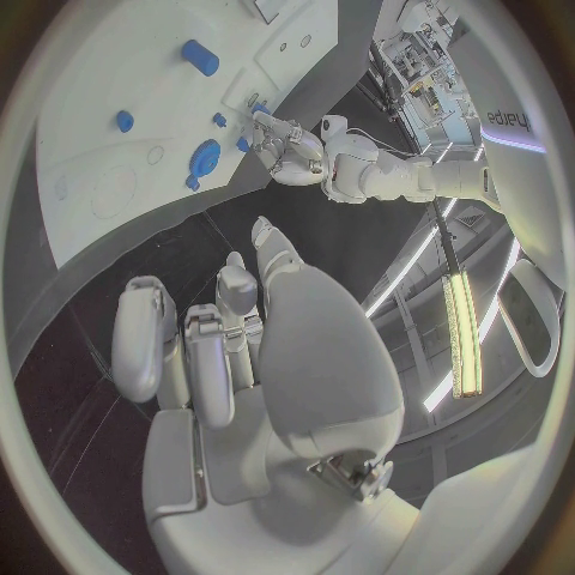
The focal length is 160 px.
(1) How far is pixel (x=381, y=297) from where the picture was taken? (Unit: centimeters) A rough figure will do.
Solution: 226cm
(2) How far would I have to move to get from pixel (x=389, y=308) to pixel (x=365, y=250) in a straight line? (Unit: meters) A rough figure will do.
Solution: 1.98m
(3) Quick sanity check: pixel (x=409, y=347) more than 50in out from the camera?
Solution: Yep
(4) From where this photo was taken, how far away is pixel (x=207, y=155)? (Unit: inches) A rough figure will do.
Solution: 8in
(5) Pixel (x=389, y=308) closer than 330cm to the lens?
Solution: Yep
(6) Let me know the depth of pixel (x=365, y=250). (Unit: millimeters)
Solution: 1199mm
